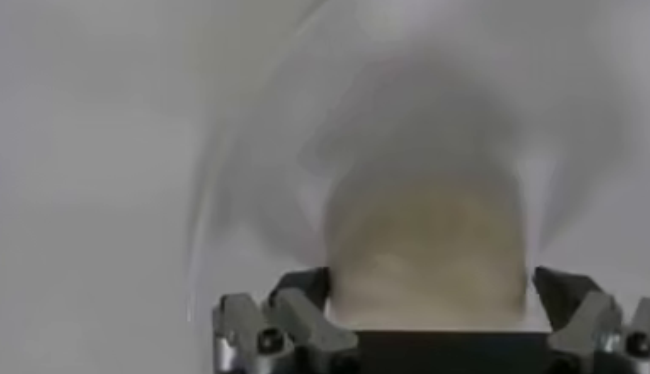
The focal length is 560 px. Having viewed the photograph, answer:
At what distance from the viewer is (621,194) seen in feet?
0.74

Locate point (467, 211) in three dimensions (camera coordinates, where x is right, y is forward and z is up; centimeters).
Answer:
(6.0, 23.1, -1.0)

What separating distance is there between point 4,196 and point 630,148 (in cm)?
26.5

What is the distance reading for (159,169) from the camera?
9.66 inches

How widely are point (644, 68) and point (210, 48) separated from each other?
184mm

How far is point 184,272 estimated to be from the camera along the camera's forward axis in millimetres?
246

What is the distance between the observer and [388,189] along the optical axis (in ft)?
0.77

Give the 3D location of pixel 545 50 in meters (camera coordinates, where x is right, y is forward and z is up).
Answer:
(0.091, 0.217, 0.057)

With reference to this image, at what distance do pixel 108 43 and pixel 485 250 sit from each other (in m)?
0.18

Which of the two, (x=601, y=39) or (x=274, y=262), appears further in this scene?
(x=274, y=262)

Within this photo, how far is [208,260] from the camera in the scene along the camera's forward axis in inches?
9.58

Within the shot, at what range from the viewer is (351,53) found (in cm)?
22.6

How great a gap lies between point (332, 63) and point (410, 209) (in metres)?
0.07

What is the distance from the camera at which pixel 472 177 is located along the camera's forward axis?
0.23m

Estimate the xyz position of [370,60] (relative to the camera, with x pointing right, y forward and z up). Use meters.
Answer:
(0.019, 0.226, 0.052)

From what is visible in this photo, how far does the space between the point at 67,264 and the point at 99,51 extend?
8.9 cm

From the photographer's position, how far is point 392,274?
25.6cm

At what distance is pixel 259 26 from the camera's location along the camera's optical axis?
0.24m

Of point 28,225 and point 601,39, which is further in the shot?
point 28,225

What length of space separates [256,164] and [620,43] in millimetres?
160
